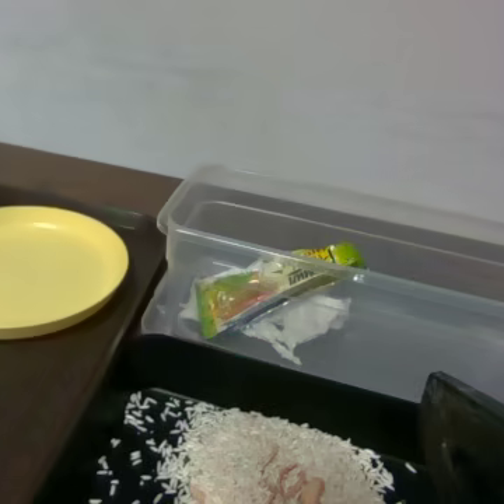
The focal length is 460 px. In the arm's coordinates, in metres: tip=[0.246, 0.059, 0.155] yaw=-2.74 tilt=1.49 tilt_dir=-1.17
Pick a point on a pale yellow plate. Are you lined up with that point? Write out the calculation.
Pale yellow plate: pixel (11, 272)
Going straight down, the gripper lands: below the picture
Offset right in the picture ≈ -0.143 m
Offset up in the picture ≈ 0.268 m
Picture right, in the arm's axes = (cos(yaw), sin(yaw)) = (cos(-2.74), sin(-2.74)) = (-0.920, -0.391)
Picture up, in the arm's axes = (-sin(yaw), cos(yaw)) = (0.391, -0.920)
Move = offset right × picture right + offset up × picture up = -0.143 × (-0.920, -0.391) + 0.268 × (0.391, -0.920) = (0.236, -0.191) m
Target = tip + move = (0.246, 0.059) + (0.236, -0.191) = (0.482, -0.132) m
Distance to move = √(0.236² + (-0.191)²) = 0.304 m
Lined up (within 0.02 m)? 0.304 ≥ 0.02, so no
